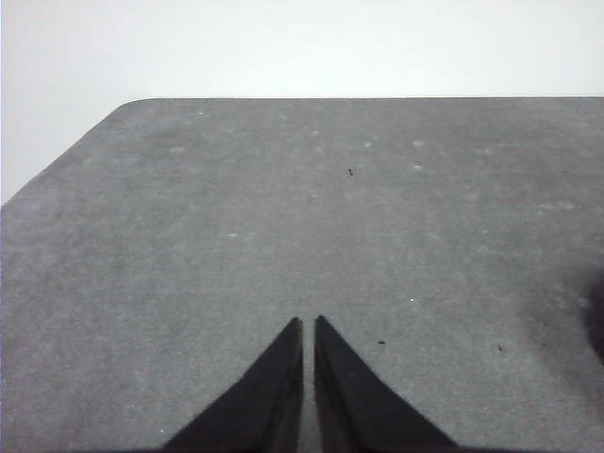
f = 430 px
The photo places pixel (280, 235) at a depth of 37 centimetres.
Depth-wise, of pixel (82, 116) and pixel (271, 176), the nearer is pixel (271, 176).
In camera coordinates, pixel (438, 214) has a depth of 40 centimetres.
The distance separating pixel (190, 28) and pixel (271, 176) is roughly 33 centimetres.
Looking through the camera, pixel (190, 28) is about 65 centimetres away.
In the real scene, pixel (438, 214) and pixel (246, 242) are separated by 18 centimetres, point to point.
